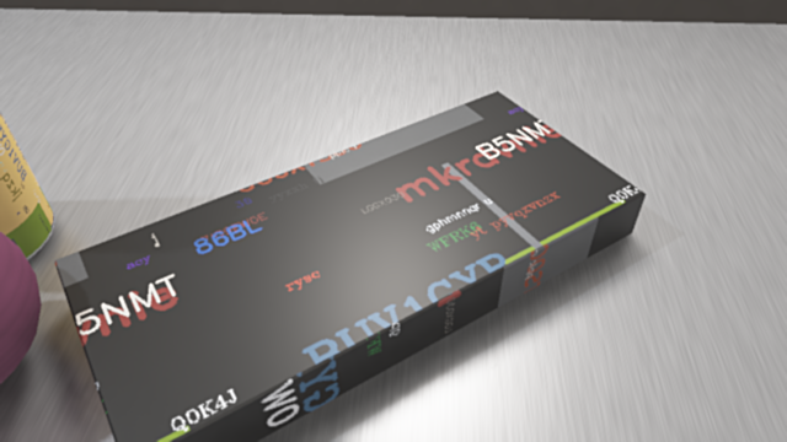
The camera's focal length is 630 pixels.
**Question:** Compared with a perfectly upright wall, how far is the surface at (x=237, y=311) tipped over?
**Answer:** about 90°

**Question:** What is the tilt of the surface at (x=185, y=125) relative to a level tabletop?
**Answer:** about 0°

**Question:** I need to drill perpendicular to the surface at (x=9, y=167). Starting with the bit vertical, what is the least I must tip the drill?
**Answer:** about 90°

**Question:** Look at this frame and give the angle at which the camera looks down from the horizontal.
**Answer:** about 44°

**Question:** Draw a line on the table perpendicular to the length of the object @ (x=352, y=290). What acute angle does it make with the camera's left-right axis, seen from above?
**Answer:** about 58°

